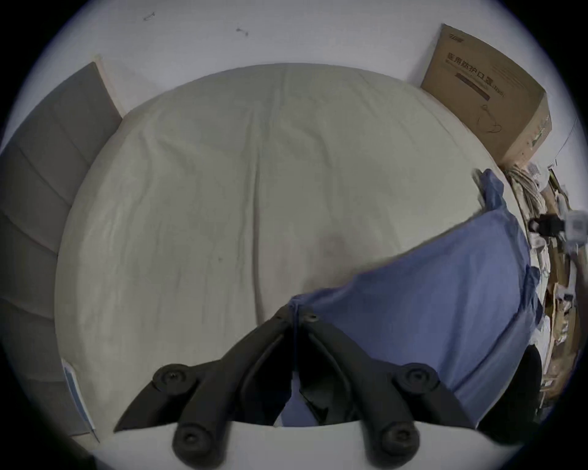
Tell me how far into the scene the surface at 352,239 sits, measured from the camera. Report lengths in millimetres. Roughly 174 mm.
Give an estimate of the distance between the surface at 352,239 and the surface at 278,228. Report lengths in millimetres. Best guess: 78 mm.
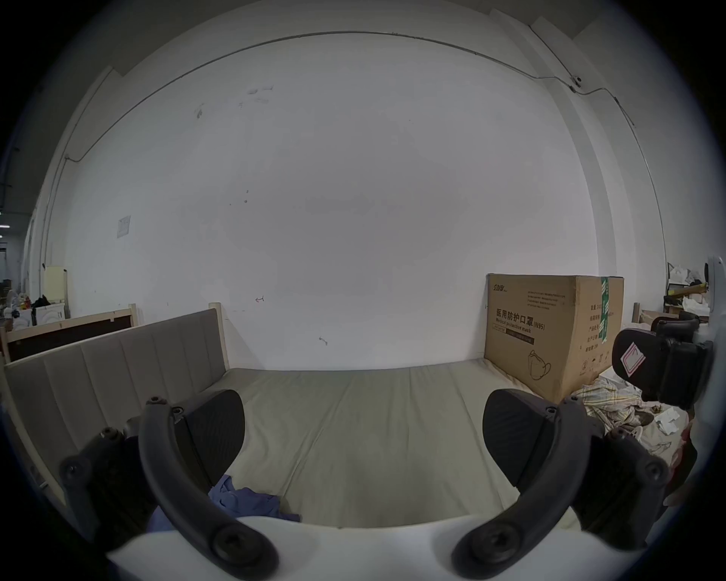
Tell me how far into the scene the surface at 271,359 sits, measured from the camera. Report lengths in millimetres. Roughly 1076 mm.
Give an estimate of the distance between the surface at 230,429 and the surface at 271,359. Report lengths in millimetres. Best guess: 1150 mm.
